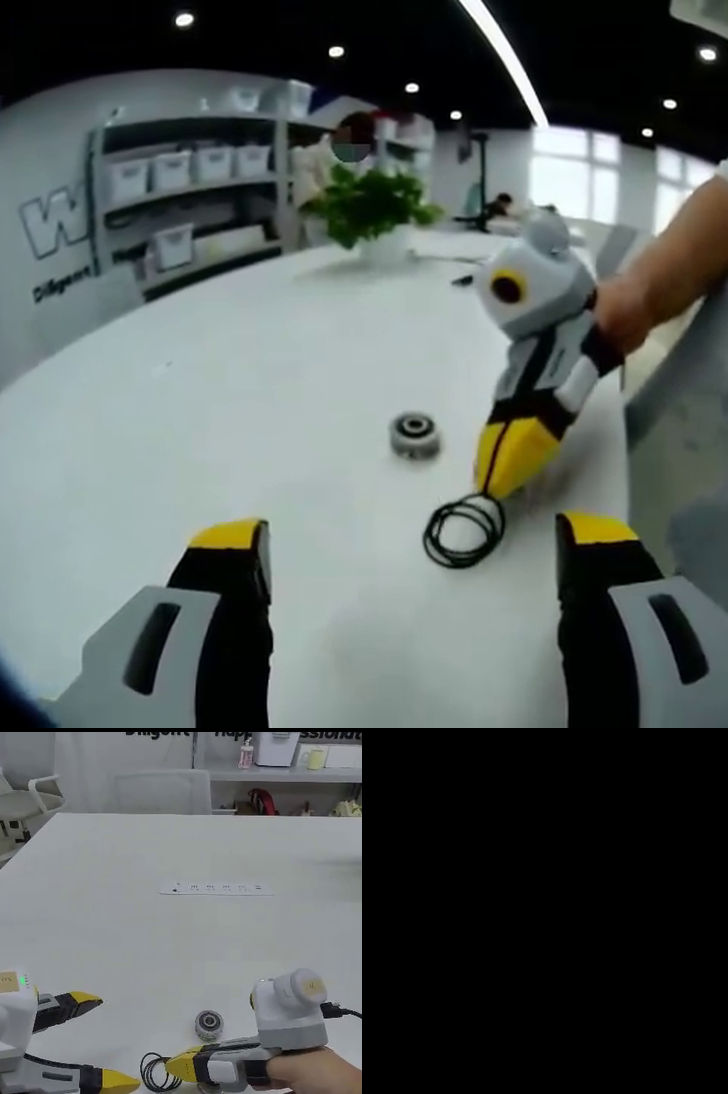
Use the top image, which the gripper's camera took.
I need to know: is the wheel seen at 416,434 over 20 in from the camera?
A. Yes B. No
B
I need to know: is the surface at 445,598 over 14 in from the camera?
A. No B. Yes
A
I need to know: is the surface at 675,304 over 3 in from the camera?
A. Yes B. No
A
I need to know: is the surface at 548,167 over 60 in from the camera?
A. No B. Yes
B
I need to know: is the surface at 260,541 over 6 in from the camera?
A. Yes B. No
B
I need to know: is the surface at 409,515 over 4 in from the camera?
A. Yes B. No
A
